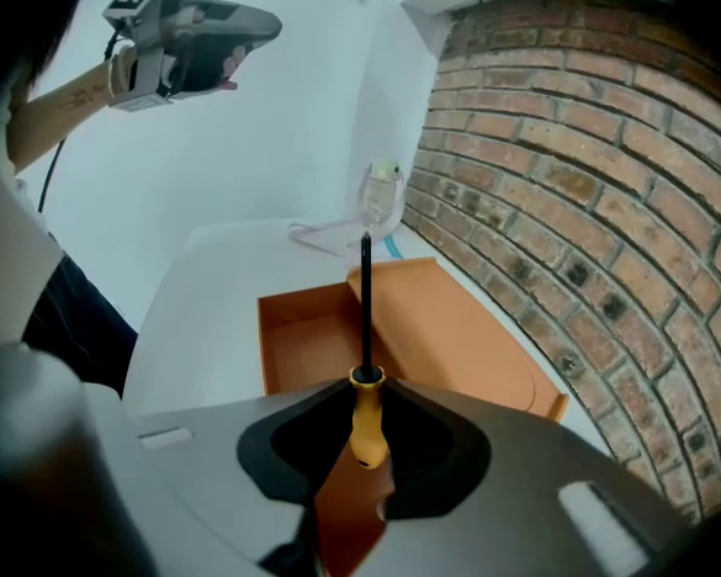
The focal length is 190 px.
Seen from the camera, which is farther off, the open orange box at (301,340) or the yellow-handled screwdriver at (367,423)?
open orange box
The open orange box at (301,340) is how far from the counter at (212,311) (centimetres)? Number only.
14.2
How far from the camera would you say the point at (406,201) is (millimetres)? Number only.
560
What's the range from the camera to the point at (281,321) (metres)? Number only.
0.219
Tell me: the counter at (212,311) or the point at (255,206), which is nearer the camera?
counter at (212,311)
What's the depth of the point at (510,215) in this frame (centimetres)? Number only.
27.3
